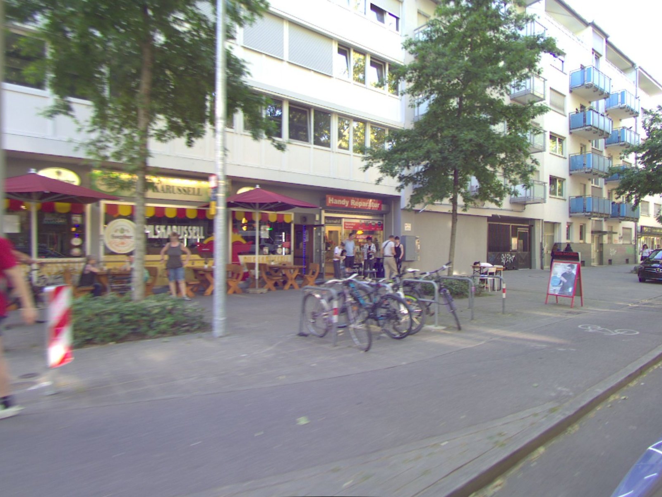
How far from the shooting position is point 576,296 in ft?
40.3

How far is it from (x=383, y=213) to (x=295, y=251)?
424 centimetres

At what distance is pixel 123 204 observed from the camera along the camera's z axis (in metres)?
11.7

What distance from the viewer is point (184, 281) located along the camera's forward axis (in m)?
10.8

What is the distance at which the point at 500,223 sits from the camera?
27.3 meters

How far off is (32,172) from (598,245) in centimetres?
3462

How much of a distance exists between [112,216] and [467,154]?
44.0ft

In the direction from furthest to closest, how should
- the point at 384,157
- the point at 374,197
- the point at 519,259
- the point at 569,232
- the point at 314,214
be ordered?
the point at 569,232, the point at 519,259, the point at 374,197, the point at 314,214, the point at 384,157

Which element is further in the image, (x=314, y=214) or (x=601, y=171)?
(x=601, y=171)

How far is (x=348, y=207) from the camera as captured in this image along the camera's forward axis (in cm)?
1652

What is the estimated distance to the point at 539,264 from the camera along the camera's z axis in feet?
81.7

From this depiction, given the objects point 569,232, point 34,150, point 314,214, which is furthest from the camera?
point 569,232

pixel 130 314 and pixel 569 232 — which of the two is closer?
pixel 130 314

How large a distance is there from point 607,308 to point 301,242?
10.5 meters

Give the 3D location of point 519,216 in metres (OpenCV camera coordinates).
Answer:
(11.56, -1.90, 25.13)

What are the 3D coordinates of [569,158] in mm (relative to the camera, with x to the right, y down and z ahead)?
(15955, -5768, 27382)

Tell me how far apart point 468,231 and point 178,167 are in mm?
14233

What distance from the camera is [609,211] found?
29.0 metres

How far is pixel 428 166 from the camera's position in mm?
11482

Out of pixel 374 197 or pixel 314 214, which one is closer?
pixel 314 214

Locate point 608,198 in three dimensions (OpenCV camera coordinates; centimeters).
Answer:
(1902, -328, 2812)

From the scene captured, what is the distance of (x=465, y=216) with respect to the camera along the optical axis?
20.3 metres

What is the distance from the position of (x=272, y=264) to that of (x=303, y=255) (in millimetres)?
2627
